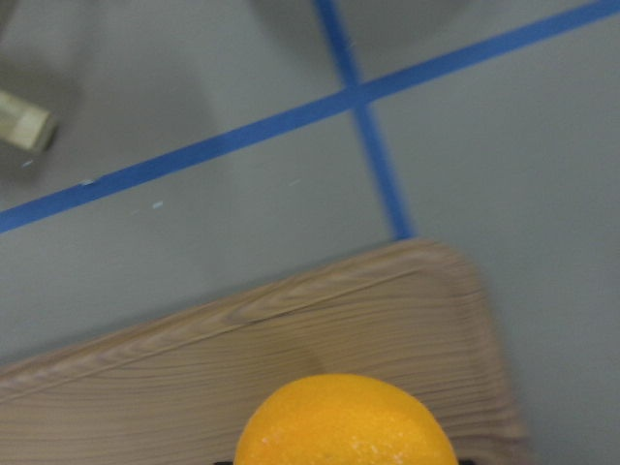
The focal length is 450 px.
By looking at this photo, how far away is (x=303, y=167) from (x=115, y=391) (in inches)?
5.34

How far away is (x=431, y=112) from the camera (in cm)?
22.7

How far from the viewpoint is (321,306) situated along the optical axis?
0.205 metres

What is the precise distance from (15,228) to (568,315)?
0.904ft

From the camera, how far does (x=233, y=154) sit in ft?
0.734

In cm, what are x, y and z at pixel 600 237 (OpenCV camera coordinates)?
(14.6, 0.2, 22.5)

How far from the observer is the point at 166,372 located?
0.663 ft

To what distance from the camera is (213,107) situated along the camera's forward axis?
0.738ft

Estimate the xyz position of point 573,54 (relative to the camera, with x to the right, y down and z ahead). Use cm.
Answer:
(13.6, -9.3, 23.0)

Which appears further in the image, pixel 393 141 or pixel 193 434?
pixel 393 141

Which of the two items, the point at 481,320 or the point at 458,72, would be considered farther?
the point at 458,72

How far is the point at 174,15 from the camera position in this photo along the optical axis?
22.7 cm

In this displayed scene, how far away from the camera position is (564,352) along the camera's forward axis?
0.221 metres

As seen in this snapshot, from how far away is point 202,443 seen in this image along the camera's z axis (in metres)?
0.201

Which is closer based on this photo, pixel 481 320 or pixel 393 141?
pixel 481 320

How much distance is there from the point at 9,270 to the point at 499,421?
24.2cm

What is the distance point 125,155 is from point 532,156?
0.668 ft

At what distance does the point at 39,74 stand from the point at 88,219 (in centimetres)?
7.8

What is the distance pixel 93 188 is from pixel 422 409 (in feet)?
0.591

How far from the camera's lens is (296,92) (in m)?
0.226

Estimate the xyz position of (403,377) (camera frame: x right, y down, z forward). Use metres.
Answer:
(0.042, 0.065, 0.204)
